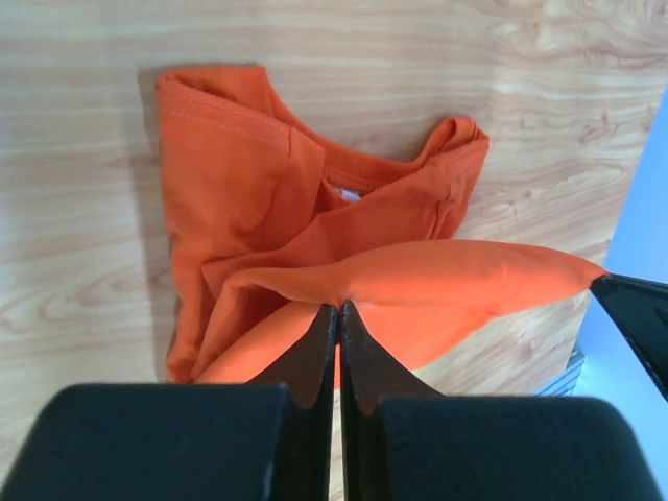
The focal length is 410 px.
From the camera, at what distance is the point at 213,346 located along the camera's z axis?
8.98 inches

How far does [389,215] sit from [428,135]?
0.073m

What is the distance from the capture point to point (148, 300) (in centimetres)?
23.4

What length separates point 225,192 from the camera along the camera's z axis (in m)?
0.222

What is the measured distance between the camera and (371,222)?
0.285 meters

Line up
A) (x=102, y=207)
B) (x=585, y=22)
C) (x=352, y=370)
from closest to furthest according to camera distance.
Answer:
1. (x=352, y=370)
2. (x=102, y=207)
3. (x=585, y=22)

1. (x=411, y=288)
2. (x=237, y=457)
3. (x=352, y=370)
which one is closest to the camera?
(x=237, y=457)

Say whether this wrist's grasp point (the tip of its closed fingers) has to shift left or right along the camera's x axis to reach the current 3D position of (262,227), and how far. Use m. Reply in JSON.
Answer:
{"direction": "left", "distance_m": 0.046}

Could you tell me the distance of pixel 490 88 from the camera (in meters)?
0.330

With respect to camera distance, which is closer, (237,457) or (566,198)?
(237,457)

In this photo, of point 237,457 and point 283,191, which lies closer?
point 237,457

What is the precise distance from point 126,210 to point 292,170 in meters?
0.091

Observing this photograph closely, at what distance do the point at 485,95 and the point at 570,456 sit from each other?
0.348 meters

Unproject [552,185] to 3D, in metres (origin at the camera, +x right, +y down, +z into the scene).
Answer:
(0.235, -0.076, 0.449)

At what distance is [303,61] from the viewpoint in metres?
0.232

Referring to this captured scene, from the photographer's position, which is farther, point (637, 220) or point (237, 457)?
point (637, 220)

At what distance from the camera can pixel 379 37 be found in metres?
0.254

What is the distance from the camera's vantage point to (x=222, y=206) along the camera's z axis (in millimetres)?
224

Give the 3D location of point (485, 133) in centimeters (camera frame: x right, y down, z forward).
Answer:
(12.5, -10.4, 34.9)

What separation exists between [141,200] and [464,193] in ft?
0.796

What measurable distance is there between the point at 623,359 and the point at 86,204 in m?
0.828

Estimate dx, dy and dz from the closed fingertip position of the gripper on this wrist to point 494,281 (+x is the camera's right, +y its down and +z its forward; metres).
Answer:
(0.076, -0.007, 0.050)

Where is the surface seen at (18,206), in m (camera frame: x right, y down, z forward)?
(-0.146, -0.022, 0.182)

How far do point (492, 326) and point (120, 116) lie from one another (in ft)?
1.462

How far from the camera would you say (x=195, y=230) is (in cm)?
22.1

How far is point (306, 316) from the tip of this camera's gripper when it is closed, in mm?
35

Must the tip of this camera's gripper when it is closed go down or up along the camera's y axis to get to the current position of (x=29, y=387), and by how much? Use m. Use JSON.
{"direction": "down", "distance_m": 0.051}
